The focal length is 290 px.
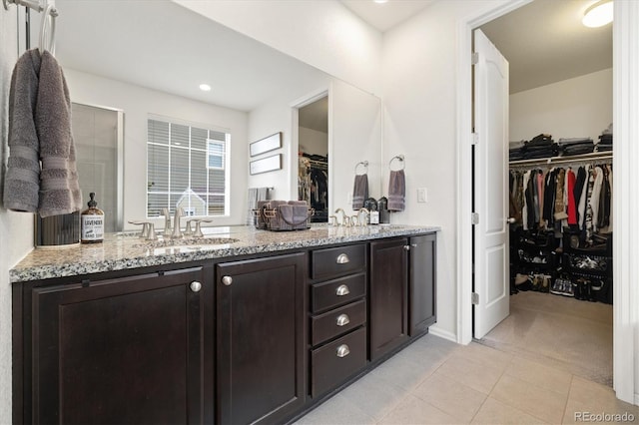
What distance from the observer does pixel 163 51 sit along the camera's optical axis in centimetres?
155

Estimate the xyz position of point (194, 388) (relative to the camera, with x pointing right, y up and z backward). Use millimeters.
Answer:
(-450, -633, -1040)

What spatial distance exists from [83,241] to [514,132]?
206 inches

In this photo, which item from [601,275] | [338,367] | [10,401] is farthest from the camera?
[601,275]

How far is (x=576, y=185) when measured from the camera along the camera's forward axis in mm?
3539

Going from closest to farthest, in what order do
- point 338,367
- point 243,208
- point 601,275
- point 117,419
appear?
1. point 117,419
2. point 338,367
3. point 243,208
4. point 601,275

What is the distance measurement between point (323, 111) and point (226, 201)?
1.11m

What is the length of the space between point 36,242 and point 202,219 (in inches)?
26.8

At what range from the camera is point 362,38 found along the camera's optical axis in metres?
2.65

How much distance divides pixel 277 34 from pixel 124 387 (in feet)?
6.87

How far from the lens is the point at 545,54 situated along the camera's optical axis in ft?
10.8

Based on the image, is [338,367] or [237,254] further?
[338,367]

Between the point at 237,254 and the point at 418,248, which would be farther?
the point at 418,248

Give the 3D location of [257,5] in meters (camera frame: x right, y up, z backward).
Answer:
(-0.40, 1.34, -1.87)

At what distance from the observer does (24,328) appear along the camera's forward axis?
0.77 m

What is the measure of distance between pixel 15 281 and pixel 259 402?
94 cm

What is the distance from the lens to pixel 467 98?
2.24 m

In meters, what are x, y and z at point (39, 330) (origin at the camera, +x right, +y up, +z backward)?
(-0.76, -0.32, -0.78)

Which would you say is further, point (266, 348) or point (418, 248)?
point (418, 248)

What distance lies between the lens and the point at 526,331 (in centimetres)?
243

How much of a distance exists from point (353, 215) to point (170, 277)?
5.77 feet

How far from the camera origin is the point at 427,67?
2.47 meters

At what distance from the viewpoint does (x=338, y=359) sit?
5.08ft
